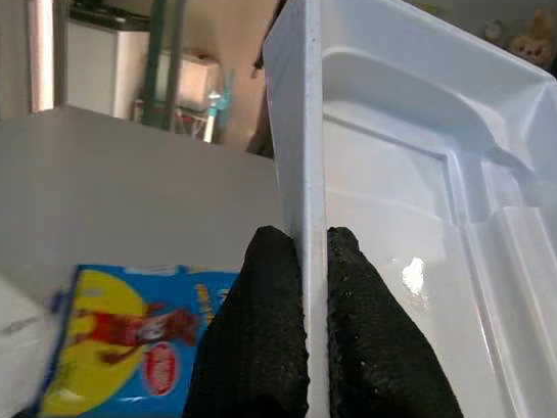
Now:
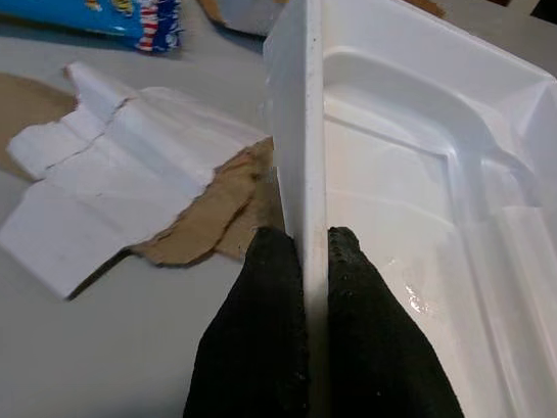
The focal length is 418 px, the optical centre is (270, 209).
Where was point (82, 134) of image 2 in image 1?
out of view
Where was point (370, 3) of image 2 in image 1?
moved
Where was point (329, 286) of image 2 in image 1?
on the gripper
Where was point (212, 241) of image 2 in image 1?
out of view
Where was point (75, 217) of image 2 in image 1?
out of view
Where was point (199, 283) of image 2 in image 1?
out of view
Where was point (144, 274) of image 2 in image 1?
out of view
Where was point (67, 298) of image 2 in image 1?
out of view
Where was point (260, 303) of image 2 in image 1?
on the gripper
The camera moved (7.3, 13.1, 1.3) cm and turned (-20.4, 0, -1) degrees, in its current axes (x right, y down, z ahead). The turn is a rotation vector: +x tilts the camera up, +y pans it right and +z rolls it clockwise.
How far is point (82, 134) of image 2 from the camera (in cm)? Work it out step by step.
Match in image 1: out of view, so can't triangulate
Depth by eye ≈ 17.8 cm
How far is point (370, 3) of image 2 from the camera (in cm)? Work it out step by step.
Match in image 1: it moved, so can't triangulate
Depth by eye ≈ 13.7 cm
